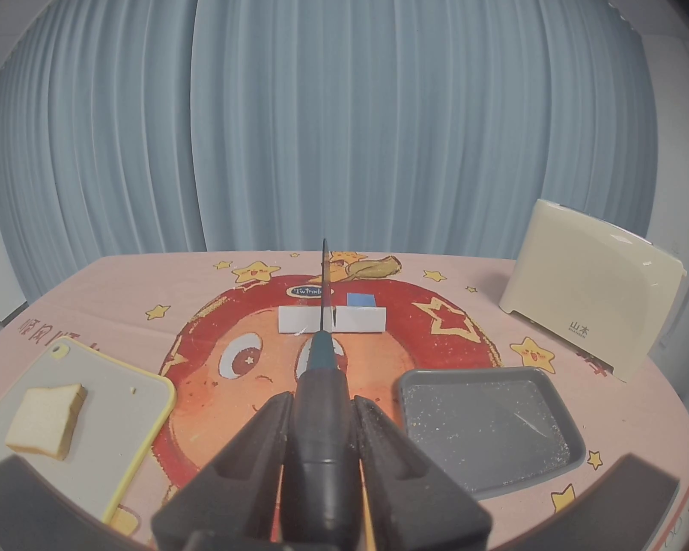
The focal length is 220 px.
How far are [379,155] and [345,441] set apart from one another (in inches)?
36.36

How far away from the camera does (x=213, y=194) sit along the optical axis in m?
0.81

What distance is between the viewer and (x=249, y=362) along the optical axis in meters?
0.19

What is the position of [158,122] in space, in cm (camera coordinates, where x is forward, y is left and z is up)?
(64.4, 77.6, 67.1)

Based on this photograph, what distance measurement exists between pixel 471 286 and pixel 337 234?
0.68 metres

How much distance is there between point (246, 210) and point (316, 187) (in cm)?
30.6

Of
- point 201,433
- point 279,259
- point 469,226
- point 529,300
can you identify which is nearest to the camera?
point 201,433

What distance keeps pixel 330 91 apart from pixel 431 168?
1.623 feet

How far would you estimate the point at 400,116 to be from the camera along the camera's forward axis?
735 mm

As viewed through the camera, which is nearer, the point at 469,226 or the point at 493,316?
the point at 493,316

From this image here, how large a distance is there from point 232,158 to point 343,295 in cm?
82.8

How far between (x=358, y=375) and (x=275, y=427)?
0.13 m

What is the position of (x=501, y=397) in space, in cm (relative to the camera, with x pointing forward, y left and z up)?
(15.7, -14.0, -10.4)

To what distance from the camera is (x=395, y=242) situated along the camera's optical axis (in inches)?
38.32

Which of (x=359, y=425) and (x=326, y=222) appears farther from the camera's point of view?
(x=326, y=222)

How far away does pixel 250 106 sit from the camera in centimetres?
69.3

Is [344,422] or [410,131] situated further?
[410,131]

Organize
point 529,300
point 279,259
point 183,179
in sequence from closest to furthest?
point 529,300 < point 279,259 < point 183,179

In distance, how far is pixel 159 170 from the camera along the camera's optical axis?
29.10 inches

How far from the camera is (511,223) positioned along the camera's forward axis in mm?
961

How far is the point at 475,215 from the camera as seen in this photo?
36.30 inches

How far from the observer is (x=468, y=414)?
0.477 feet

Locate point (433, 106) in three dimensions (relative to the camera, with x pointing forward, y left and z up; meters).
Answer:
(0.737, -0.364, 0.673)
